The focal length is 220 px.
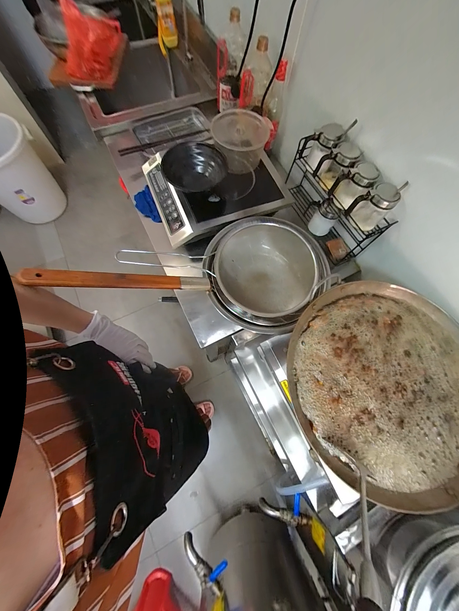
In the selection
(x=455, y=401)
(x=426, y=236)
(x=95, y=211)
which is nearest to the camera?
(x=455, y=401)

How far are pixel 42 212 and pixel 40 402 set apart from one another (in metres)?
1.88

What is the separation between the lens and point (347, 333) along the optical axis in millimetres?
543

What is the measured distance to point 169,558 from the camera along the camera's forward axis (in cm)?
105.6

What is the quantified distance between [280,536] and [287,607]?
17.9cm

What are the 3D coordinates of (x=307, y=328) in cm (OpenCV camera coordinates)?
(19.2, 5.6, 54.1)

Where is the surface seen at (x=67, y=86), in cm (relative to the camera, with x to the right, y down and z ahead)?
(-73.6, -99.3, 100.0)

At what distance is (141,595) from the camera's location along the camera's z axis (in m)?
0.97

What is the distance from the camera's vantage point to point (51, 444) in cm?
20.3

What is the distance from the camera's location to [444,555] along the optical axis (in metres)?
0.46

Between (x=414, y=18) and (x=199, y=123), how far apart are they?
731mm

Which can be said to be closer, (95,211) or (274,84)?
(274,84)

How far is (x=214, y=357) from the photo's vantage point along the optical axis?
1371mm

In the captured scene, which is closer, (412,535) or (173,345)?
(412,535)

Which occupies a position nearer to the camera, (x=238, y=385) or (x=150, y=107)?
(x=150, y=107)

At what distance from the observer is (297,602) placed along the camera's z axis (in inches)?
28.65

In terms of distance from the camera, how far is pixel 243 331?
2.291 feet

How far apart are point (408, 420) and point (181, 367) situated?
1.12m

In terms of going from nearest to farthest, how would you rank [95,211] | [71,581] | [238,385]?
[71,581], [238,385], [95,211]

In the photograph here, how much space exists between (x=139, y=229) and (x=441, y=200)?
5.389 feet

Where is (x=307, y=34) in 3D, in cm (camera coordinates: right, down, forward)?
(23.0, -80.0, 65.1)

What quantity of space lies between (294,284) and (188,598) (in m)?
1.44

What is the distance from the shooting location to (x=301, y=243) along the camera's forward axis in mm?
675
